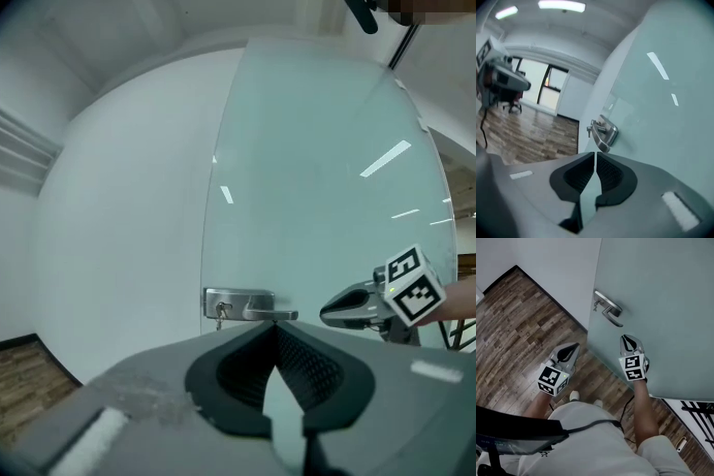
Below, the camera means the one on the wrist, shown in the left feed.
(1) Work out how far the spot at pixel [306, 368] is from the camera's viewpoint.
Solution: Looks like 6.3cm.
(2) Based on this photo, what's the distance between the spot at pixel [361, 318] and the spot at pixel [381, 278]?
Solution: My estimate is 7.0cm.
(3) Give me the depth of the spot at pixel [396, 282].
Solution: It's about 12.8cm away.
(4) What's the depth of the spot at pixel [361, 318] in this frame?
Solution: Maybe 16.3cm.
